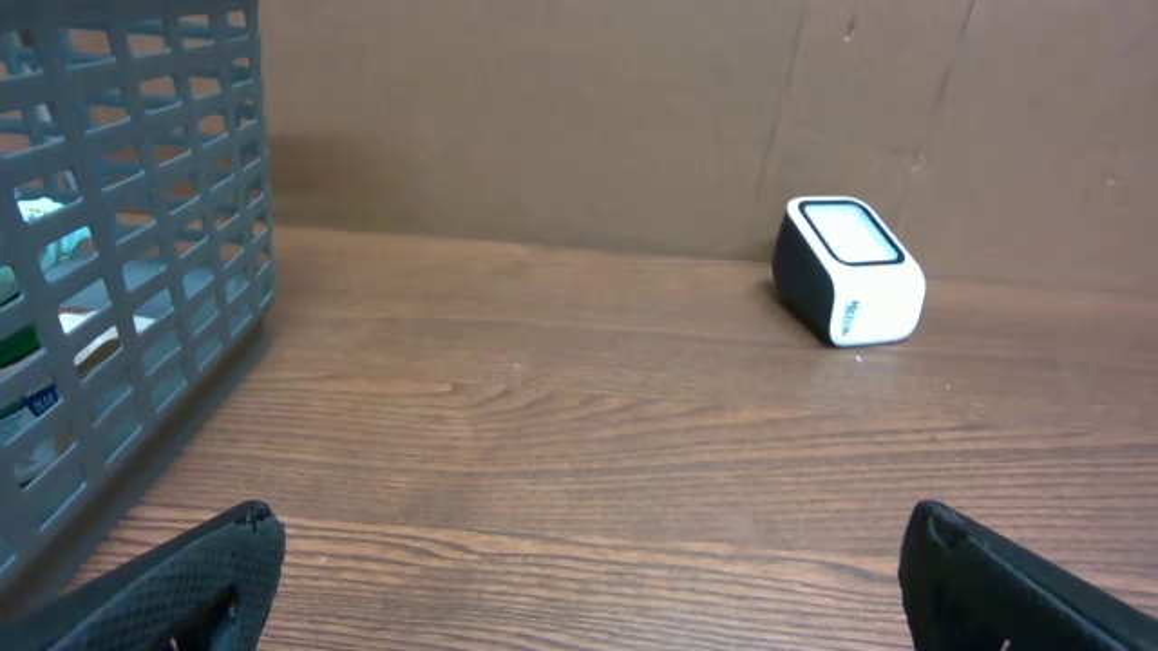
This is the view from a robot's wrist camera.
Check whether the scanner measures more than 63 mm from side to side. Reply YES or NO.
YES
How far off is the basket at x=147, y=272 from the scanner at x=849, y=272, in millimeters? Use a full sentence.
The segment joining the scanner and the basket has a length of 456 mm.
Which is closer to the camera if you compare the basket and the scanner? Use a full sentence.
The basket and the scanner differ in depth, and the closer of them is the basket.
